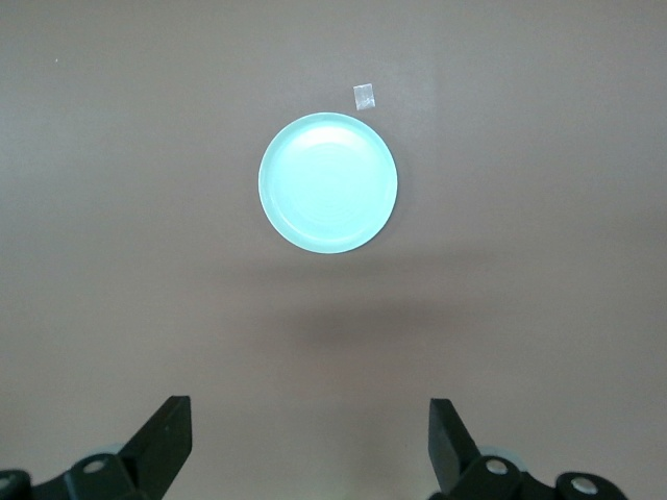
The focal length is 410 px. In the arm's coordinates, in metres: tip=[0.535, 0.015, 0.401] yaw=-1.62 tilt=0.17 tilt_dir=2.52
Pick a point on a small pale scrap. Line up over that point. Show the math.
Small pale scrap: pixel (365, 98)
Spot straight below the gripper: (356, 233)
Gap right in the image: about 0.012 m
Gap up in the image: about 0.175 m
Image right, in the arm's axes = (cos(yaw), sin(yaw)) = (cos(-1.62), sin(-1.62)) = (-0.049, -0.999)
Image up, in the arm's axes = (-sin(yaw), cos(yaw)) = (0.999, -0.049)
Move = gap right * image right + gap up * image up = 0.012 * (-0.049, -0.999) + 0.175 * (0.999, -0.049) = (0.174, -0.021) m
Target = tip + move = (0.535, 0.015) + (0.174, -0.021) = (0.709, -0.006) m
Distance to move = sqrt(0.174^2 + (-0.021)^2) = 0.175 m
Lined up before the move (within 0.02 m)? 0.175 >= 0.02, so no
